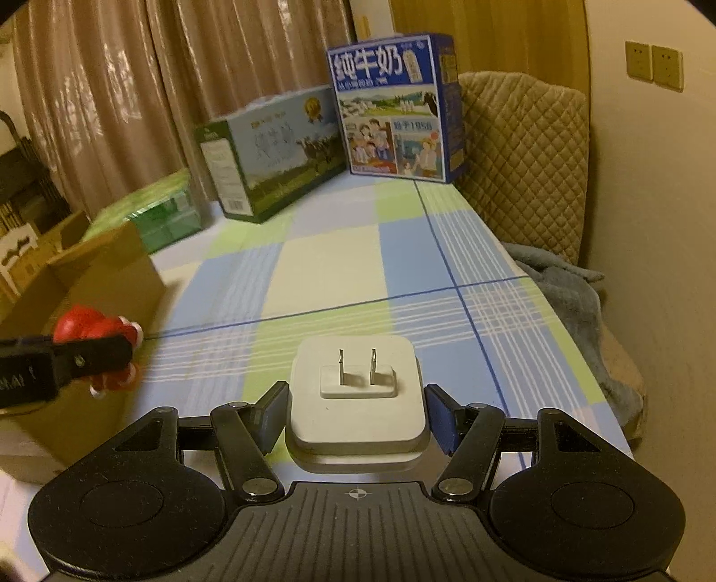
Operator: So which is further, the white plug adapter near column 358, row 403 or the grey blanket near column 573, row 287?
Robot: grey blanket
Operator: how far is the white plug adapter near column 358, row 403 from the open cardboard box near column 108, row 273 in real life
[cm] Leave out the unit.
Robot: 37
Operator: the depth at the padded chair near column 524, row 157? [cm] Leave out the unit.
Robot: 63
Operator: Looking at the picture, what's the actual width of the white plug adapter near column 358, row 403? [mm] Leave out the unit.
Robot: 49
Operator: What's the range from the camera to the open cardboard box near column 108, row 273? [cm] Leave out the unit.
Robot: 32
